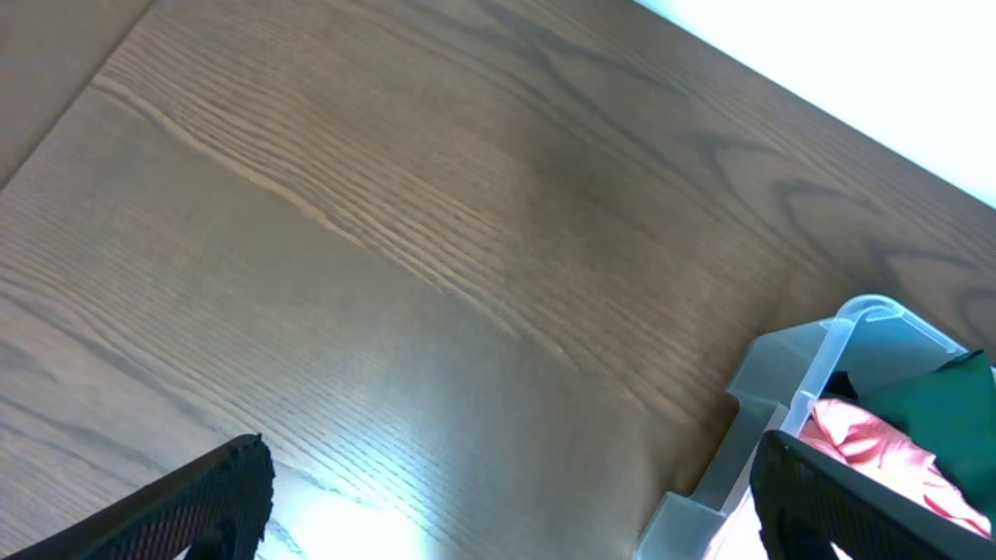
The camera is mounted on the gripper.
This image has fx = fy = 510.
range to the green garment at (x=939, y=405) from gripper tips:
37.2cm.
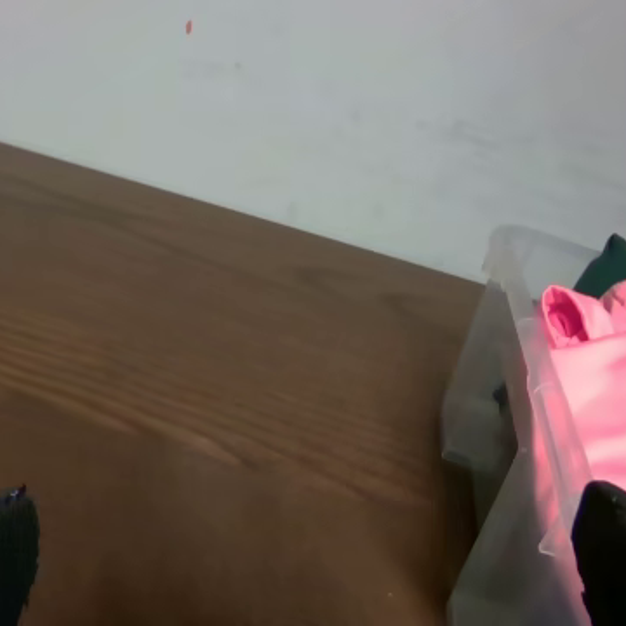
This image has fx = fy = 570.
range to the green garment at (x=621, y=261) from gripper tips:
31.6cm.
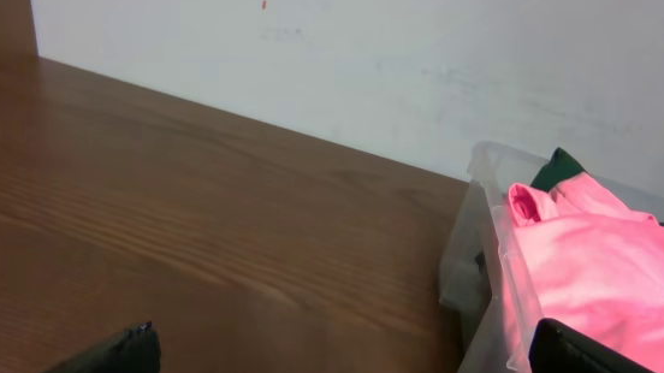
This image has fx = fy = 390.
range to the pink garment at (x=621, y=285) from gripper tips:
19.3cm.
